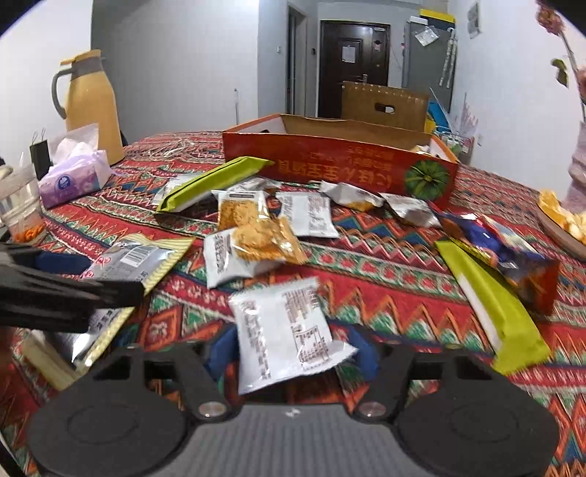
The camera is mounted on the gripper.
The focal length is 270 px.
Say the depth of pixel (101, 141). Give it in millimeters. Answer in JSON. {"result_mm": 463}
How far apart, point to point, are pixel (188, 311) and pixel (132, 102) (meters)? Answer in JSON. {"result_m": 4.124}
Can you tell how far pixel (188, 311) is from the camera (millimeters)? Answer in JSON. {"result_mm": 182}
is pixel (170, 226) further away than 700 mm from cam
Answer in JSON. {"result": false}
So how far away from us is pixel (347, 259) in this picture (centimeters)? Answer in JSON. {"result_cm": 23.3}
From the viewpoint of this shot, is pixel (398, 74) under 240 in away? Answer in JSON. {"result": true}
